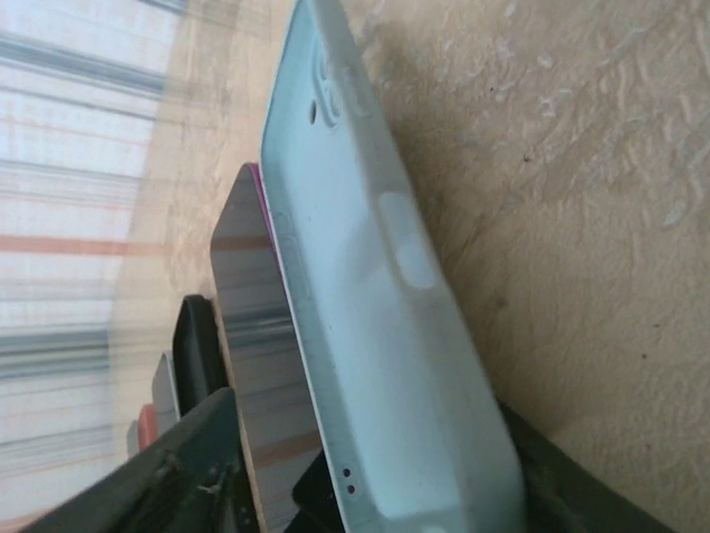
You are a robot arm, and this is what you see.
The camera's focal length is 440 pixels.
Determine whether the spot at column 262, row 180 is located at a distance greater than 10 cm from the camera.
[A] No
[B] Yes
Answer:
B
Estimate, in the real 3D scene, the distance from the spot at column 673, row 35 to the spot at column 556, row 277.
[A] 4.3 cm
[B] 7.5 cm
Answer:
A
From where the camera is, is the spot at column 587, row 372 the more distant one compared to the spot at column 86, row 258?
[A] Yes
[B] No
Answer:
B
